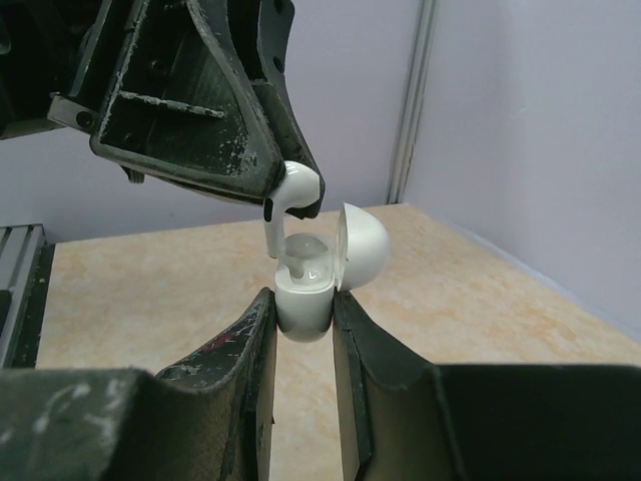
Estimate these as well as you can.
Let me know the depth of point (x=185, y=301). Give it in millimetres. about 520 mm
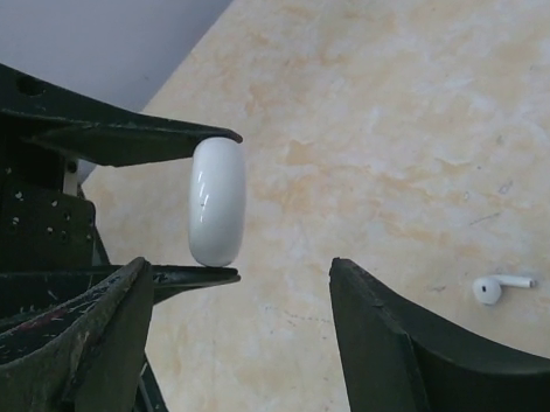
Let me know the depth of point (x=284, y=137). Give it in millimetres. about 462 mm
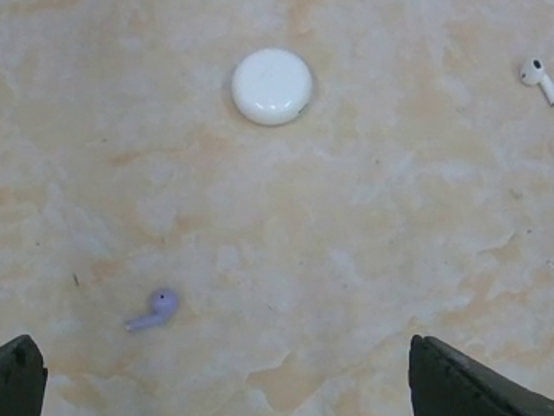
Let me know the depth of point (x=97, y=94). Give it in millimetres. about 403 mm
